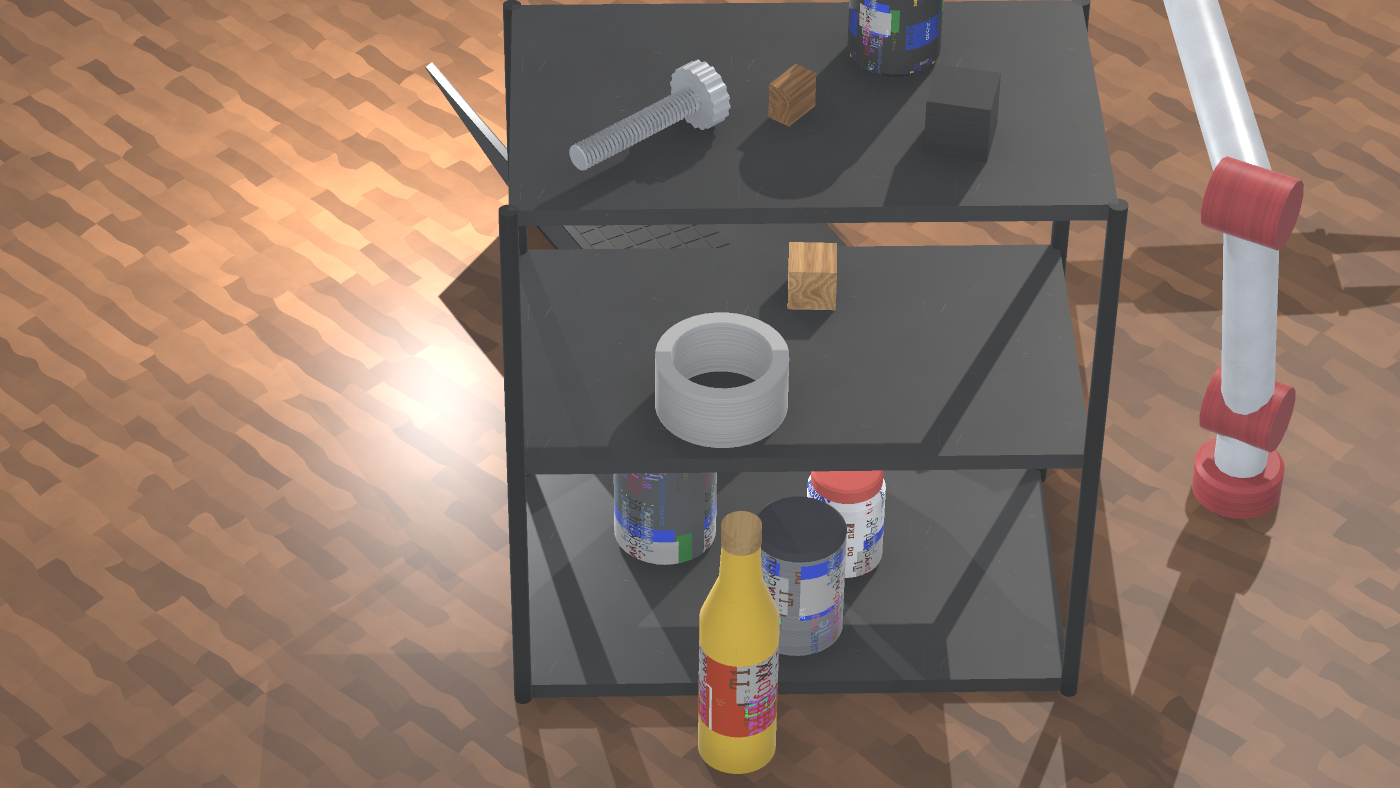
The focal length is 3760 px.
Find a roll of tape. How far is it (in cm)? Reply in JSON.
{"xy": [721, 406], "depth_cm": 276.1}
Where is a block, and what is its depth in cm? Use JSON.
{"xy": [812, 276], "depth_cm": 288.9}
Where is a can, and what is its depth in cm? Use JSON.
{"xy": [804, 571], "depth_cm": 288.8}
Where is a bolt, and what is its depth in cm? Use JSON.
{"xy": [685, 100], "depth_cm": 267.2}
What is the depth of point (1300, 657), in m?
2.977
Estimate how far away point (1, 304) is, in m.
3.296
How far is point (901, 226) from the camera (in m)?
3.391
